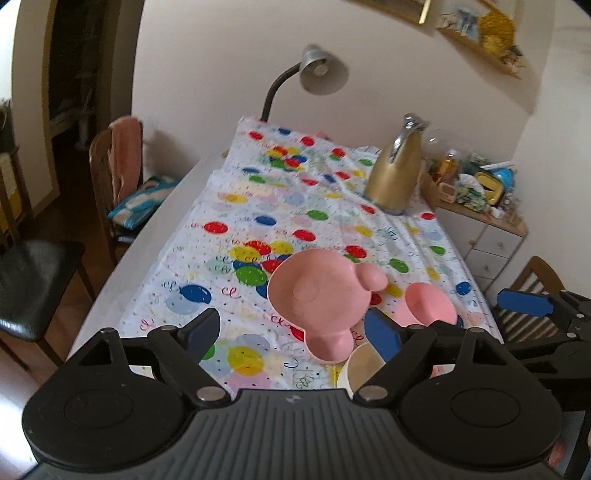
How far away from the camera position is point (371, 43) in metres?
0.823

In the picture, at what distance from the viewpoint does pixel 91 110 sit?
2.046 metres

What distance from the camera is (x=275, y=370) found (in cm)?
34.1

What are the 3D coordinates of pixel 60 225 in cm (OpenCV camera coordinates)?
(-157.0, -13.7, 137.7)

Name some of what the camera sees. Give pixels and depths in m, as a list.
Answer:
- pink bowl (430,302): 0.469 m

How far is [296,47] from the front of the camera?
849 millimetres

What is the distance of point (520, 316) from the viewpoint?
87.5 centimetres

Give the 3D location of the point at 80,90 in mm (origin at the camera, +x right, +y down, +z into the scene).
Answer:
(-2273, -1669, 1946)

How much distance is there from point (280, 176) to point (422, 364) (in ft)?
2.378

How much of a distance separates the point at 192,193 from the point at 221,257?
232 millimetres

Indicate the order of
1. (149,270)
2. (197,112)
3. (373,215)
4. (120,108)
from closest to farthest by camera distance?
(149,270) < (373,215) < (197,112) < (120,108)

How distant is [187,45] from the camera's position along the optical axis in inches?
32.33

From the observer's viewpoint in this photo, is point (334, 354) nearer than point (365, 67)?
Yes

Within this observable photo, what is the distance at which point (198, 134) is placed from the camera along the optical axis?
3.493 feet

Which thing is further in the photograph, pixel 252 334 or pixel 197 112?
pixel 197 112

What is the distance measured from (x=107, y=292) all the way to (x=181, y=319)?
5.31 inches

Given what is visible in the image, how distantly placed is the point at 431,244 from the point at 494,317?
728 mm

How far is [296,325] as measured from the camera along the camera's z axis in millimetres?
370
